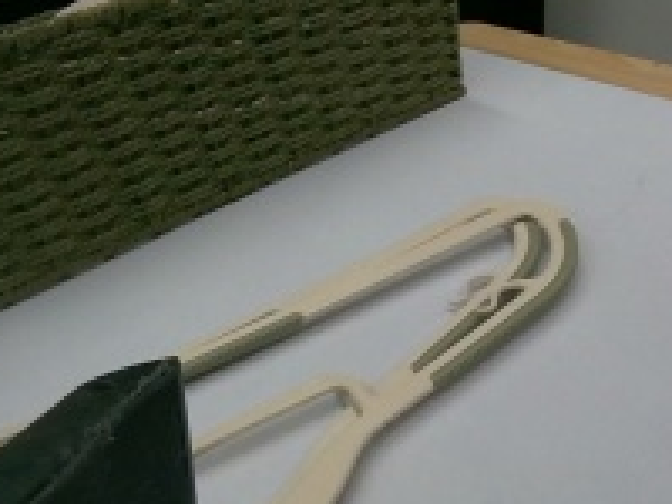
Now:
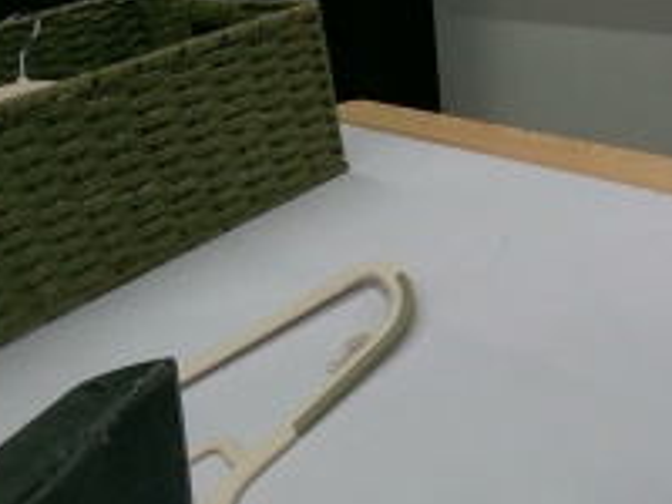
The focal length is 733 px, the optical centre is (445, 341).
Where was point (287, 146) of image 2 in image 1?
[404, 65]
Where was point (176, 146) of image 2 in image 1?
[291, 58]
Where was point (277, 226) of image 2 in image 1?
[389, 151]
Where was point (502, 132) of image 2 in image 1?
[631, 62]
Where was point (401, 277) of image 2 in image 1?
[528, 215]
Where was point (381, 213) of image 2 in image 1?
[501, 143]
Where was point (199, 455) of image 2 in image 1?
[313, 391]
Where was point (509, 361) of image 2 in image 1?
[649, 316]
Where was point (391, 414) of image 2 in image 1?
[518, 365]
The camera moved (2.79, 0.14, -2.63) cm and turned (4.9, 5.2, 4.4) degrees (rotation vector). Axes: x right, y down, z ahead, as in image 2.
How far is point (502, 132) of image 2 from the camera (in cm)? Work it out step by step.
Match in image 1: (631, 62)
Lens distortion: small
Without the rotation = (631, 62) rotated by (-4.9, -5.2, -4.4) degrees = (539, 125)
Parallax in x = 539 - 502 = 37 px
Pixels from centre = 539 - 445 = 94 px
Depth = (focal length * move right - pixels from centre * move ahead) / parallax = (733 * 2.79 - 94 * (-2.63)) / 37 = (2045.07 - (-247.22)) / 37 = 2292.29 / 37 = 62.0 cm
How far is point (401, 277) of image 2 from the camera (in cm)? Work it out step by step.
Match in image 1: (528, 215)
Lens distortion: small
Without the rotation = (528, 215) rotated by (-4.9, -5.2, -4.4) degrees = (453, 276)
Parallax in x = 453 - 401 = 52 px
Pixels from centre = 453 - 445 = 8 px
Depth = (focal length * move right - pixels from centre * move ahead) / parallax = (733 * 2.79 - 8 * (-2.63)) / 52 = (2045.07 - (-21.04)) / 52 = 2066.11 / 52 = 39.7 cm
